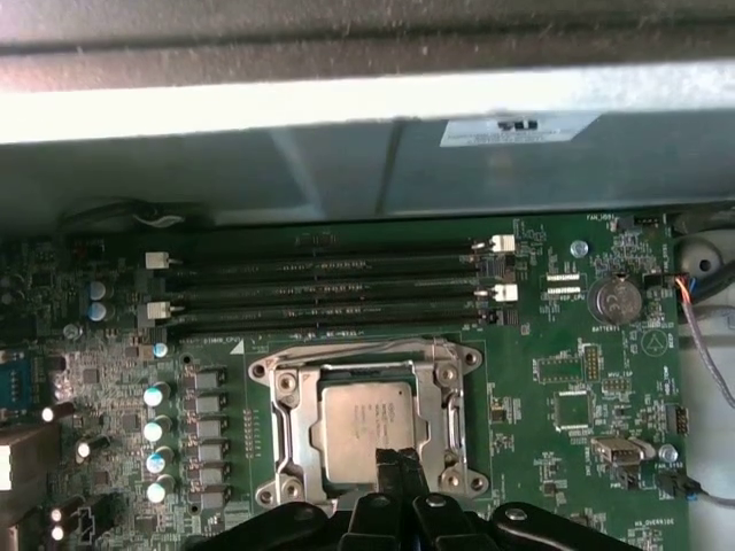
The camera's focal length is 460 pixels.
direct distance the spot at <48, 309>–the overexposed case wall at pixel <346, 103>: 204 mm.
distance from the spot at <657, 417> to the spot at <217, 194>: 212 mm.
farther from camera (the overexposed case wall at pixel <346, 103> vs the spot at <74, 427>): The spot at <74, 427>.
